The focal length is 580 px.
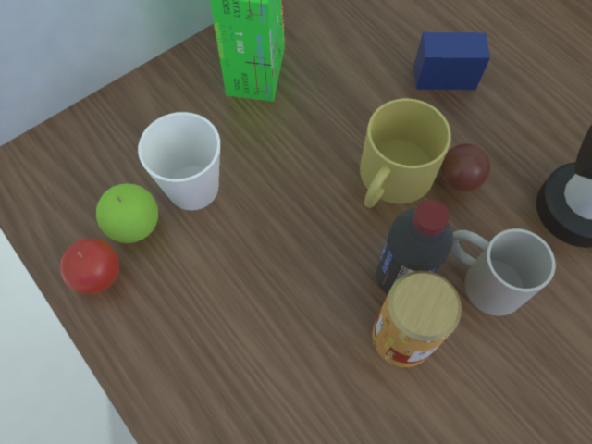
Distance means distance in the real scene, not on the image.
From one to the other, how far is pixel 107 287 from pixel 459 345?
385 mm

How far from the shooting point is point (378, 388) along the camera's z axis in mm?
602

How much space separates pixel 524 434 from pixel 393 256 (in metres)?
0.226

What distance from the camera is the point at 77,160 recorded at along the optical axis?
0.719 m

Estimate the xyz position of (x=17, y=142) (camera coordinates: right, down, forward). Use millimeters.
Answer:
(-352, -100, 730)

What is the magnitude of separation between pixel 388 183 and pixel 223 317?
23.8 centimetres

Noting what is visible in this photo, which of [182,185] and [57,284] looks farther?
[57,284]

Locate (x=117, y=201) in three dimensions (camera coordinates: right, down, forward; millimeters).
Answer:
(-193, -23, 625)

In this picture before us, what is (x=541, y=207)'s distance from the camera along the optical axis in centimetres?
67.4

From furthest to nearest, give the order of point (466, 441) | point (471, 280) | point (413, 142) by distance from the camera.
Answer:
point (413, 142)
point (471, 280)
point (466, 441)

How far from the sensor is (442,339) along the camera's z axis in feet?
1.663

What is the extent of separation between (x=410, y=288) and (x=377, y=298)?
0.126 meters

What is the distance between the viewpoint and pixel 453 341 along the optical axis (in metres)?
0.623

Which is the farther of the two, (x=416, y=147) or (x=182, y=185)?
(x=416, y=147)

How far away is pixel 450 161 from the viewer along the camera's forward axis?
667mm

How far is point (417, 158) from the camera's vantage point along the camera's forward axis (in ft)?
2.350

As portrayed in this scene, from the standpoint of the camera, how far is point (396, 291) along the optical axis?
52.0 centimetres

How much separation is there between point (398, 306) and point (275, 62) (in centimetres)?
36.3

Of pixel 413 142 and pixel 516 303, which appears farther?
pixel 413 142

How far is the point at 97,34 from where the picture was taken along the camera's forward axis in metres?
0.698

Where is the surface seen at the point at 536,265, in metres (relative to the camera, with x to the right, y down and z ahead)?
(0.253, 0.046, 0.610)

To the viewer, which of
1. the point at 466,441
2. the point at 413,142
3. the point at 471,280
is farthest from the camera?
the point at 413,142

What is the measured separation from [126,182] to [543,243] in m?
0.478
